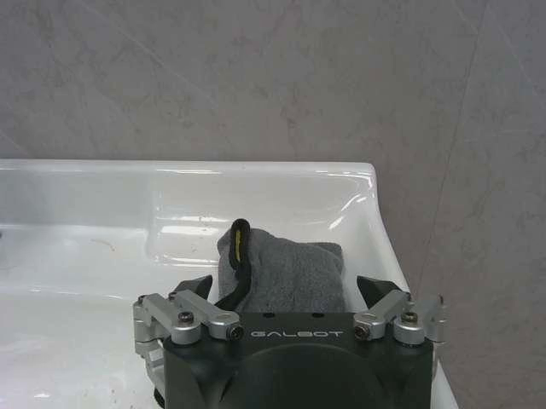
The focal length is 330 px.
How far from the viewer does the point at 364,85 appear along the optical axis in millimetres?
304

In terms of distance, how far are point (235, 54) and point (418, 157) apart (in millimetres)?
203

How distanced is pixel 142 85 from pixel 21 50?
0.114 metres

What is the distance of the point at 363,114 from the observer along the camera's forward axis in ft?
1.037

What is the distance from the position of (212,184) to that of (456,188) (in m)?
0.252

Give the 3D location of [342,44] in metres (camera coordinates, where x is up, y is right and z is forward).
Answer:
(0.142, 0.065, 0.289)

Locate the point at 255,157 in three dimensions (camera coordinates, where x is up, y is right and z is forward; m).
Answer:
(0.051, -0.013, 0.343)

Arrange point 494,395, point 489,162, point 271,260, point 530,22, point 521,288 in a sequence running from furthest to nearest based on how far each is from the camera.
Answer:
point 494,395 → point 521,288 → point 489,162 → point 530,22 → point 271,260

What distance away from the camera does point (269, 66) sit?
11.85 inches

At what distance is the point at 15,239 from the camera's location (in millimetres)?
345

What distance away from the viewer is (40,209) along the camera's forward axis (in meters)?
0.355

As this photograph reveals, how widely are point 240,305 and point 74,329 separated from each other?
6.33 inches

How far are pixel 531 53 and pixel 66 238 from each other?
1.536ft

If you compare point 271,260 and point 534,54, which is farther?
point 534,54

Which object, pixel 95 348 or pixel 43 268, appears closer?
pixel 95 348

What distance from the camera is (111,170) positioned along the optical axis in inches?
13.26

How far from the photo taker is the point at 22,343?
0.258 metres

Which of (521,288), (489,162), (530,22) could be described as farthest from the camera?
(521,288)

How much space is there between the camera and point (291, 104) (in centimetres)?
31.6

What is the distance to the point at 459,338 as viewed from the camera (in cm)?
44.2

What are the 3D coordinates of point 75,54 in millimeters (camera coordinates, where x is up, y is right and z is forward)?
(142, -179, 307)

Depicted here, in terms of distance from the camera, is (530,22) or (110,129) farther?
(110,129)

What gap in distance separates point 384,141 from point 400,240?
0.122m
